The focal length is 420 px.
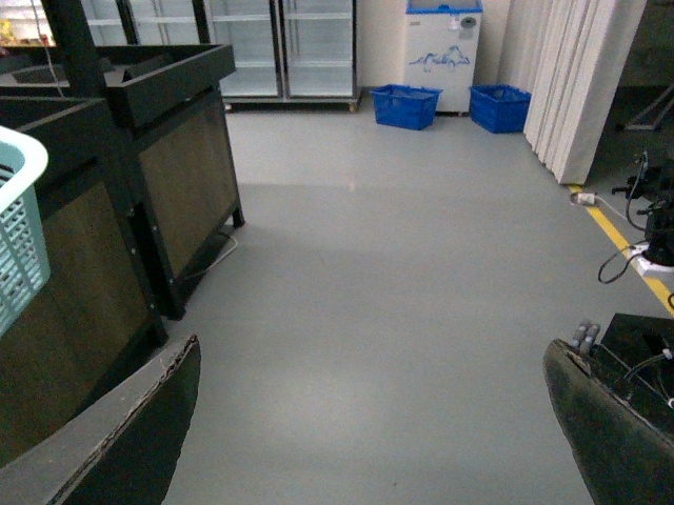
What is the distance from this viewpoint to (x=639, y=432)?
0.235ft

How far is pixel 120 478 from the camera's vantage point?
0.228 ft

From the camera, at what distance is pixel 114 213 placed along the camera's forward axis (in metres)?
0.993

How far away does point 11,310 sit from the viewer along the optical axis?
41.0 cm

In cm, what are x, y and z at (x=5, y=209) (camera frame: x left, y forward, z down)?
(29.7, 37.1, -4.3)

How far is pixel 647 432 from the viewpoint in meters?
0.070

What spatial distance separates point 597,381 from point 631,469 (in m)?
0.016

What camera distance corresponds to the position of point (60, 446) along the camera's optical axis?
6.5 centimetres

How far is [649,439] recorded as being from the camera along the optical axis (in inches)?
2.75

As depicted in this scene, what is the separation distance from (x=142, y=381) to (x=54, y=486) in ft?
0.076

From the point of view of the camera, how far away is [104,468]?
6.5 centimetres

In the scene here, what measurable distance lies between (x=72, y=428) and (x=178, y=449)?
0.027 meters

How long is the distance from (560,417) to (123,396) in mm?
91

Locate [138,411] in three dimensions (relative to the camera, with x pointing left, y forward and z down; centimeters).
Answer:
(3.5, 7.3, 2.7)

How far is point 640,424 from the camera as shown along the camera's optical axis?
7.1cm

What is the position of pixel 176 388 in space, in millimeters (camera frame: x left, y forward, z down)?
(33, 85, 27)
